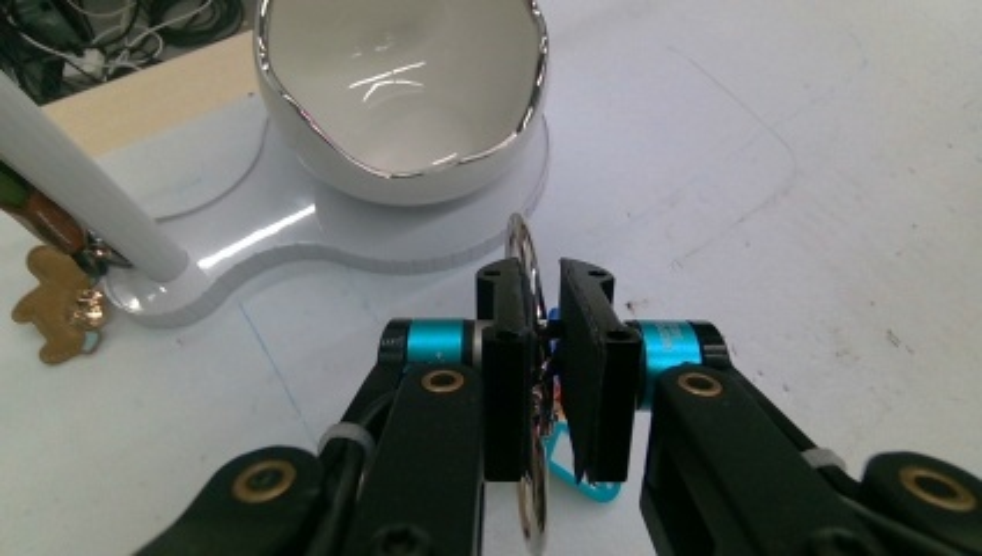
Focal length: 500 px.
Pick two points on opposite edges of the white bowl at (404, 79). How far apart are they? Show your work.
Physical size: about 12.0 cm
Edge pixels: (265, 103), (540, 103)
Apparent size = 540 - 265 = 275 px
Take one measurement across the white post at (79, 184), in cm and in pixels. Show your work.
Physical size: about 1.9 cm
Edge pixels: (60, 204), (95, 168)
Apparent size = sqrt((95 - 60)^2 + (204 - 168)^2) = 50 px
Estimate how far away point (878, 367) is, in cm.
26.5
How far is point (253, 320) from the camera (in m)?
0.255
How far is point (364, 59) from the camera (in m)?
0.271
